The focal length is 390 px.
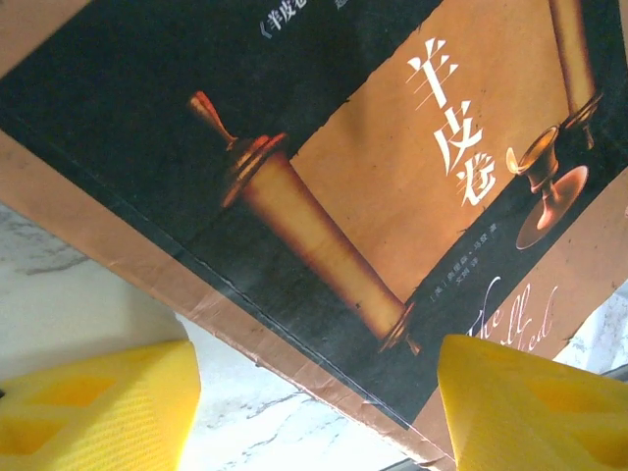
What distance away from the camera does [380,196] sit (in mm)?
88

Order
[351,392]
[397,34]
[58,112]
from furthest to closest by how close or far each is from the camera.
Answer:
[351,392]
[397,34]
[58,112]

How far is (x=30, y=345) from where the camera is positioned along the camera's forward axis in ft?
0.218

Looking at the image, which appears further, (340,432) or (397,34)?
(340,432)

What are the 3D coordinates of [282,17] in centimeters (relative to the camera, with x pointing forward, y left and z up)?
(6.4, 0.5, 3.7)

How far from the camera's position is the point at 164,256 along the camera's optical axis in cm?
6.9

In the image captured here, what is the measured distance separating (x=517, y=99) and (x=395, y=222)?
48mm

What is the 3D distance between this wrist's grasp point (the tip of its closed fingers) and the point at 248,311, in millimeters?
24

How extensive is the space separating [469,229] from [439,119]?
35mm

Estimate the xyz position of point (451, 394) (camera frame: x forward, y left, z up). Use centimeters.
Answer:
(8.7, -3.2, -3.7)

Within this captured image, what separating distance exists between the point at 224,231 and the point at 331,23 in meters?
0.043

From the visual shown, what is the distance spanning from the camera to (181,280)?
72mm

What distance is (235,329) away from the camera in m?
0.081

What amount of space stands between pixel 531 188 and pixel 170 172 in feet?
0.348

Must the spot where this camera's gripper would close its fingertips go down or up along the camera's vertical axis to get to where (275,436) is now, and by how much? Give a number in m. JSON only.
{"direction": "down", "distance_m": 0.028}

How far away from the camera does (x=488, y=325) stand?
0.132m

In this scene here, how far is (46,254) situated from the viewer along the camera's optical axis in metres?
0.064

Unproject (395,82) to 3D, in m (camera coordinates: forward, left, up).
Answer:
(0.080, -0.017, 0.031)

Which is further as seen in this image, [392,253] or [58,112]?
[392,253]

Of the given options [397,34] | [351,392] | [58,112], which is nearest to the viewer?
[58,112]

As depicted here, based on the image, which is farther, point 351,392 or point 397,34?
point 351,392

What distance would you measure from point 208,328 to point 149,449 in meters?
0.025

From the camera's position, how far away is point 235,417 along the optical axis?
98mm

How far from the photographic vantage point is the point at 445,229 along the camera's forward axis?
0.104 metres

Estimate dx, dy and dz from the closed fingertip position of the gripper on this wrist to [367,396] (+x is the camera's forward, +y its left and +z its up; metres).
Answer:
(0.016, -0.015, -0.018)

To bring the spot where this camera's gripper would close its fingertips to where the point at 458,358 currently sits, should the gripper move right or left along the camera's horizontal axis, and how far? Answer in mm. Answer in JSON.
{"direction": "right", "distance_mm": 31}
